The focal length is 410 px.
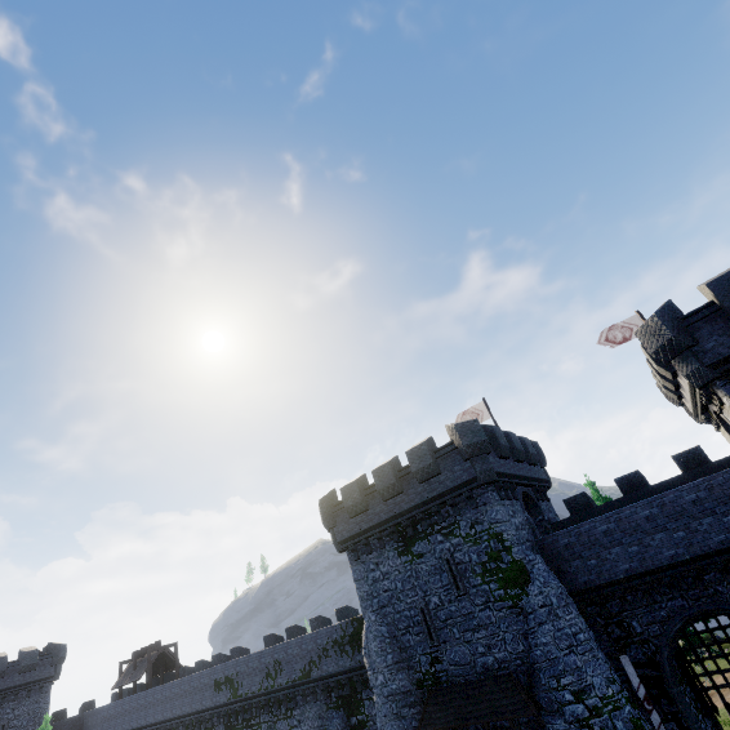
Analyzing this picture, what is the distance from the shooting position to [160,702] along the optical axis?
35331mm

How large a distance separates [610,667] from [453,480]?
9440 millimetres

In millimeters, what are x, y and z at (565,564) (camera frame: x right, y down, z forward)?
(9620, 9702, 19859)

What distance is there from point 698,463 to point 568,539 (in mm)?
7918

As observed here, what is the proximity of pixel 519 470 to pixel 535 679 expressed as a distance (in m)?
9.98

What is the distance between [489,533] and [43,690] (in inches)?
1977

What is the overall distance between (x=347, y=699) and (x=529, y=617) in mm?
14946

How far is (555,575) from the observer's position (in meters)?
18.6

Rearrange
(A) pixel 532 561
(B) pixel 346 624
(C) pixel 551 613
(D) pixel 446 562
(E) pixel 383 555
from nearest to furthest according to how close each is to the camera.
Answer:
(C) pixel 551 613 < (A) pixel 532 561 < (D) pixel 446 562 < (E) pixel 383 555 < (B) pixel 346 624

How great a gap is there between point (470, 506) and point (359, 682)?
565 inches

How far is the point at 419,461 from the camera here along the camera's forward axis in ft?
71.6

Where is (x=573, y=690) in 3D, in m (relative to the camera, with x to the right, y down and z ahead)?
(8.02, 12.67, 15.82)

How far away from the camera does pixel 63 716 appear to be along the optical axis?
44.8 meters

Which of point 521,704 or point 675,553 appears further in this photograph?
point 675,553

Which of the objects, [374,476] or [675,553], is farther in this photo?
[374,476]

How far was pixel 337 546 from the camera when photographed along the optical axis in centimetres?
2424

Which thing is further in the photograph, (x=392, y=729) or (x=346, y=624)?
(x=346, y=624)

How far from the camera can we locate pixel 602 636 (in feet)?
61.2

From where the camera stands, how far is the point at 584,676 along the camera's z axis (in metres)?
15.9

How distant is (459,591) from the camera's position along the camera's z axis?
1969 cm

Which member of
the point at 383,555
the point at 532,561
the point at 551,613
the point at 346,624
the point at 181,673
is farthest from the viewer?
the point at 181,673

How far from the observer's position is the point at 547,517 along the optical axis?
79.2ft

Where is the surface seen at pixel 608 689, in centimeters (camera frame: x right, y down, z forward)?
(922, 1242, 1561)
